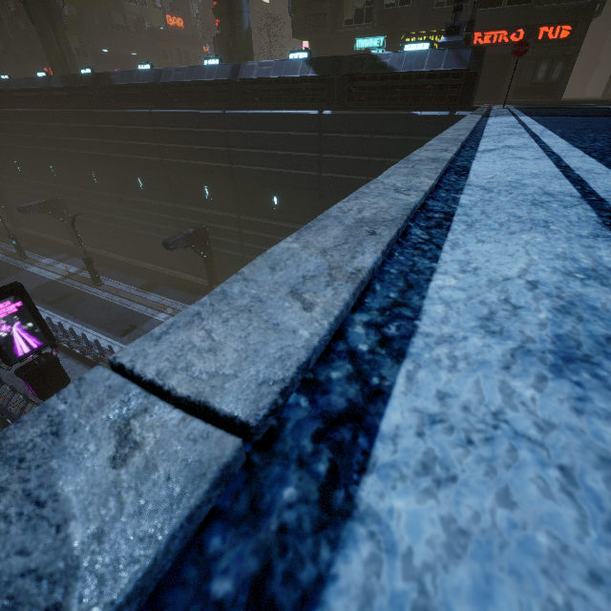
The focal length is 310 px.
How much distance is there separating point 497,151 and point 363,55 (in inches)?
600

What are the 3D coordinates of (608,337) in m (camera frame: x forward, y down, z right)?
(0.53, 0.06, 0.53)

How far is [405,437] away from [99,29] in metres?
57.0

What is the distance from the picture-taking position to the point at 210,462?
334 millimetres

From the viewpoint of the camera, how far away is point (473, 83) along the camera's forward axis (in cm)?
1217

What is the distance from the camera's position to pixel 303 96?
15.3 m

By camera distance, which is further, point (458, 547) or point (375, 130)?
point (375, 130)

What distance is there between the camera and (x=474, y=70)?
12133 millimetres

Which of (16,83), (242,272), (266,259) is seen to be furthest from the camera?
(16,83)

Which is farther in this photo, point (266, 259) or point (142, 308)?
point (142, 308)

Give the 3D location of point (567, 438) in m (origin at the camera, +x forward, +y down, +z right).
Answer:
(0.38, 0.16, 0.32)

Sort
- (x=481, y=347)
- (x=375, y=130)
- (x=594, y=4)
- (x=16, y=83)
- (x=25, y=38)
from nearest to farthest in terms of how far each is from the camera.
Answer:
(x=481, y=347) < (x=375, y=130) < (x=594, y=4) < (x=16, y=83) < (x=25, y=38)

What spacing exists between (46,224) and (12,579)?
4493 cm

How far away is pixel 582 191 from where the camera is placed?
135cm

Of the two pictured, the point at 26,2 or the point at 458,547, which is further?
the point at 26,2

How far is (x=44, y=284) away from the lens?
25203 mm

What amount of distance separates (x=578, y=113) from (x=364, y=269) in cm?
1003

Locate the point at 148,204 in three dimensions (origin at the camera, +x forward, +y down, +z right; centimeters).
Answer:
(2405, -793, -1236)

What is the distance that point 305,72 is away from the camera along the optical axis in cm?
1488

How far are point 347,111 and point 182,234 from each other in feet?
41.9

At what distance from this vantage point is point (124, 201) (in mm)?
25234

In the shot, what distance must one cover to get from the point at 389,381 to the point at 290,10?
29098mm

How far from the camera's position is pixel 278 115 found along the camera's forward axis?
15891 mm
